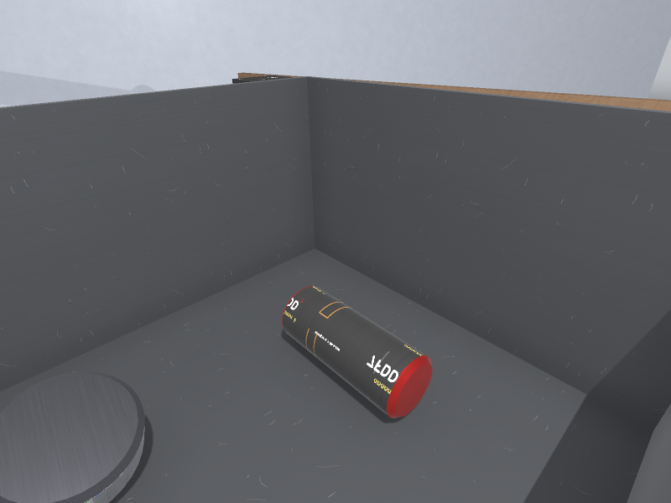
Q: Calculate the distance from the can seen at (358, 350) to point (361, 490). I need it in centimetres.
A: Approx. 9.1 cm
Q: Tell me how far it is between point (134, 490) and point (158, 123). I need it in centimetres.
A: Approx. 28.1 cm
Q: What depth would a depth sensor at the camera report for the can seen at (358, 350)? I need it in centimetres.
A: Approx. 29.1 cm
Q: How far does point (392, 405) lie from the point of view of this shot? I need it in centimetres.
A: Approx. 26.9 cm
